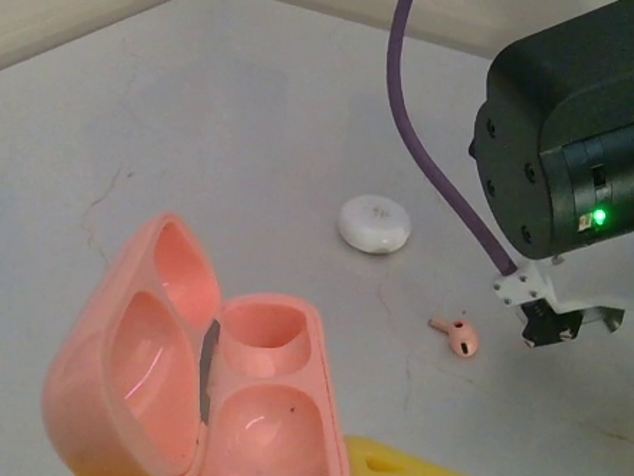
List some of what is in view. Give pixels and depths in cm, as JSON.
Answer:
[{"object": "pink earbud", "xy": [457, 335], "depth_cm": 32.5}, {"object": "charging case", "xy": [260, 462], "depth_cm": 7.5}, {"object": "round white puck", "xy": [375, 223], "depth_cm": 38.4}]

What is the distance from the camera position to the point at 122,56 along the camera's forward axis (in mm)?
582

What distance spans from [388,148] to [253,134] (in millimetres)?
117

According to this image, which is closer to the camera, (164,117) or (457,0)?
(164,117)

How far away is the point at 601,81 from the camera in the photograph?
16.1 centimetres

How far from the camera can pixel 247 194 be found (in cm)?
42.4

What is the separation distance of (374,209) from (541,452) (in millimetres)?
181

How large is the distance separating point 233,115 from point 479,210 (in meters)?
0.229

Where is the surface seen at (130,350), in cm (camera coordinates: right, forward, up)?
(-2.5, 7.3, -1.5)

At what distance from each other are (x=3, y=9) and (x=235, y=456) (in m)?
0.623

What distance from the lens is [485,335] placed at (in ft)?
1.130

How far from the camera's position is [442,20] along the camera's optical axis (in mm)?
719

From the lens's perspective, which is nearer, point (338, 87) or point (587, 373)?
point (587, 373)

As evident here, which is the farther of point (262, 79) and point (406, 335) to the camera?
point (262, 79)

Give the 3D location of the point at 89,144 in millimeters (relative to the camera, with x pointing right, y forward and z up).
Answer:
(-188, 453, 77)

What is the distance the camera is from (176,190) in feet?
1.375

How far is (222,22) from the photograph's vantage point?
67.7cm

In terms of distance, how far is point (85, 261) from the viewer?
353mm
